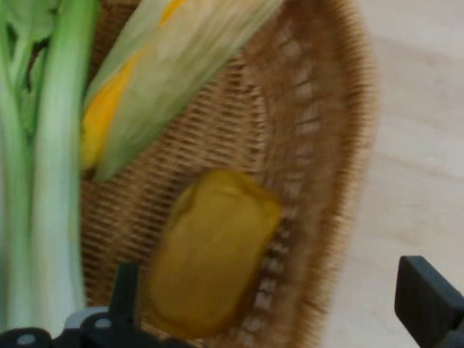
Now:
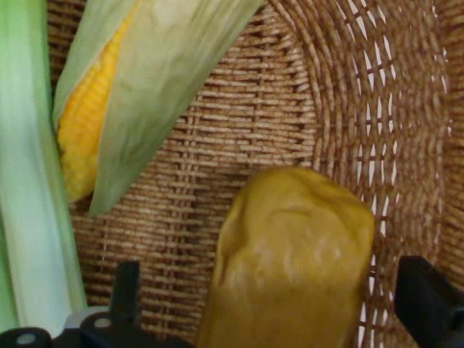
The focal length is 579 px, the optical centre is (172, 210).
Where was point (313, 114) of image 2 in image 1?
[264, 144]
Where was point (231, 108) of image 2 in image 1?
[208, 128]
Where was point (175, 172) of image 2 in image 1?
[160, 164]
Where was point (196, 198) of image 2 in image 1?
[172, 185]
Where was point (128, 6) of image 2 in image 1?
[143, 43]
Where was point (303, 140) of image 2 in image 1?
[254, 160]
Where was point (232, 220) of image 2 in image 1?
[184, 195]
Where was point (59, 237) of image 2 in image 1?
[68, 186]
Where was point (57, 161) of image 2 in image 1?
[78, 135]
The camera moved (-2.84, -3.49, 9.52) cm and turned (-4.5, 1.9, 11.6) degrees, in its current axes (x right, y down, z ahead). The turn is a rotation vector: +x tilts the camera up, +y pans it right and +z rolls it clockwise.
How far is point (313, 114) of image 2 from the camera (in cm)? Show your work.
Same point in image 1: (264, 144)
Lens distortion: small
With the camera's turn undone = (264, 144) rotated by (4.5, -1.9, -11.6) degrees = (226, 83)
Shift in x = 226 − 313 = -87 px
Pixels from centre = 226 − 172 = 54 px
Depth = (focal length × move right − pixels from centre × move ahead) ÷ shift = (579 × (-2.84) − 54 × 9.52) ÷ (-87) = (-1644.36 − 514.08) ÷ (-87) = -2158.44 ÷ (-87) = 24.8 cm
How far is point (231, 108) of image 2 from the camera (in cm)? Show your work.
Same point in image 1: (208, 128)
Lens distortion: small
With the camera's turn undone = (208, 128) rotated by (4.5, -1.9, -11.6) degrees = (167, 78)
Shift in x = 167 − 231 = -64 px
Pixels from centre = 167 − 172 = -5 px
Depth = (focal length × move right − pixels from centre × move ahead) ÷ shift = (579 × (-2.84) − (-5) × 9.52) ÷ (-64) = (-1644.36 − (-47.6)) ÷ (-64) = -1596.76 ÷ (-64) = 24.9 cm
